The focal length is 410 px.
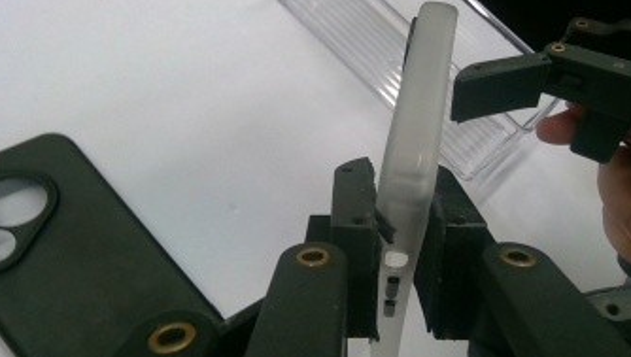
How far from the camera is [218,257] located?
0.817 feet

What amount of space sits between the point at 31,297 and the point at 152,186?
8.5 centimetres

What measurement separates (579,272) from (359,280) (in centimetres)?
32.8

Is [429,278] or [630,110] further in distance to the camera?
[630,110]

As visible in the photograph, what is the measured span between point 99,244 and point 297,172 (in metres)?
0.130

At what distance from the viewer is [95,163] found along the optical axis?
259 mm

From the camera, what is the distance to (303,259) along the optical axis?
76 millimetres

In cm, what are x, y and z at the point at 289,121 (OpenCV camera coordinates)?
(-1.9, -4.3, 31.8)

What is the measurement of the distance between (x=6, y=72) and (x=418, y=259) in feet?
0.971

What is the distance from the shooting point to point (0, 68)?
27.4cm

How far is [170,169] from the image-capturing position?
271 millimetres

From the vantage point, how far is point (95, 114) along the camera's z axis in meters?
0.276

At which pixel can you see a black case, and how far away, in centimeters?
(50, 254), 21.6 centimeters

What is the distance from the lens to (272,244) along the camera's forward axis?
0.263 meters

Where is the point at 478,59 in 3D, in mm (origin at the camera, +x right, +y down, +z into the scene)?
(178, -129, 434)

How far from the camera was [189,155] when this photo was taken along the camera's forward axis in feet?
0.917

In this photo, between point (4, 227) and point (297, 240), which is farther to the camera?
point (297, 240)

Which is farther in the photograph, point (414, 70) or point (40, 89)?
point (40, 89)
